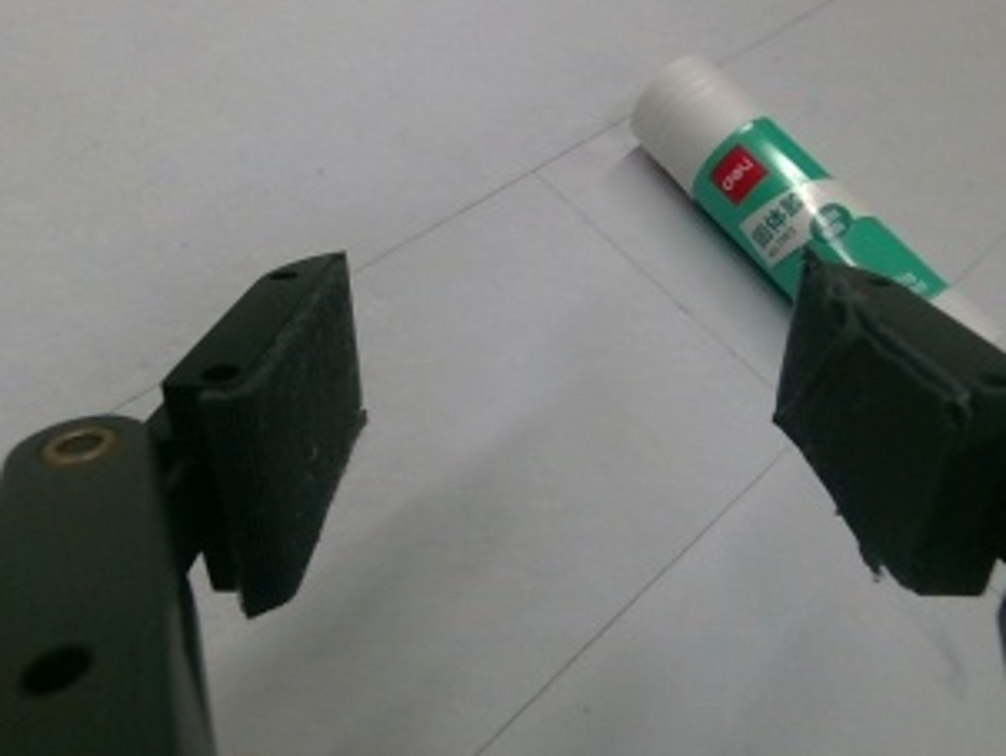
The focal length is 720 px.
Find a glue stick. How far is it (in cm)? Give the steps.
Pixel: (781, 204)
Edge pixels: (763, 271), (842, 186)
Apparent size = √((842 - 763)² + (271 - 186)²) = 116 px
Actual size ≈ 2.5 cm
Depth = focal length · actual size / apparent size = 720 · 2.5 / 116 = 15.5 cm
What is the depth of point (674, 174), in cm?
17.8
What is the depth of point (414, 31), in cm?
20.6
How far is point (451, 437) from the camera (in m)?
0.145
